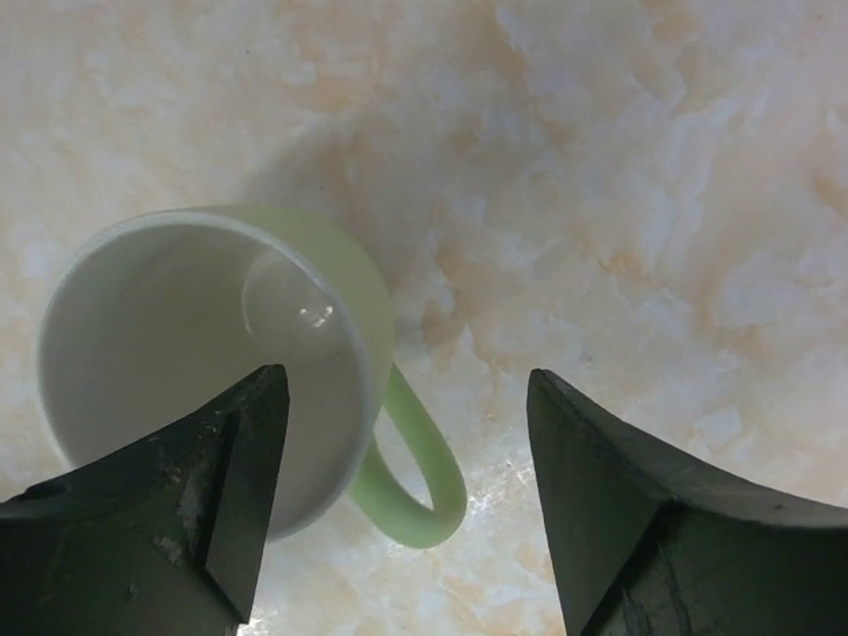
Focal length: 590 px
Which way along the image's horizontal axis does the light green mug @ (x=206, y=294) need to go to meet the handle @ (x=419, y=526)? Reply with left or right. Right
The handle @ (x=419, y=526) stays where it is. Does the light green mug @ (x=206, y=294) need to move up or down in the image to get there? Down
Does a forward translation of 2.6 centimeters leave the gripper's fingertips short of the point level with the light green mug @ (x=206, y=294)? Yes
